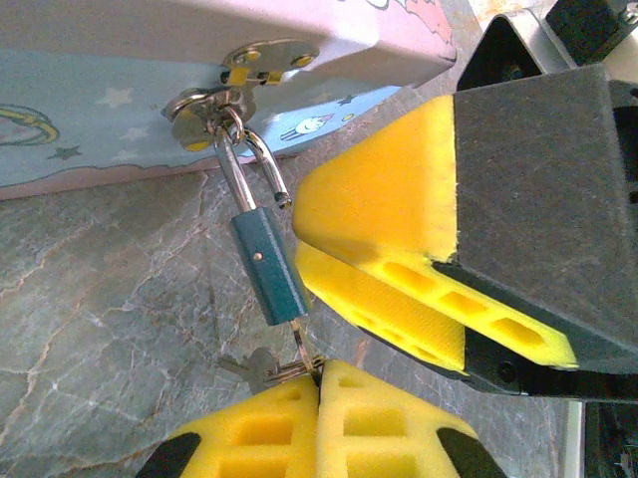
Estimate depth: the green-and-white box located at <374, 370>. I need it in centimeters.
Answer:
The camera can't see the green-and-white box from here.
does the pastel box located at <110, 129> exceed 15 cm in distance from the camera
Reply YES or NO.
Answer:
NO
Give me the range from the camera to the surface at <429, 132>. I need it in centimeters.
Answer:
The range from the camera to the surface at <429, 132> is 7.3 cm.
Point to a padlock, then give the depth in centimeters.
Answer:
<270, 272>, 7.9 cm
Depth to the surface at <52, 274>, please. I need it in centimeters.
Answer:
The surface at <52, 274> has a depth from the camera of 9.4 cm.
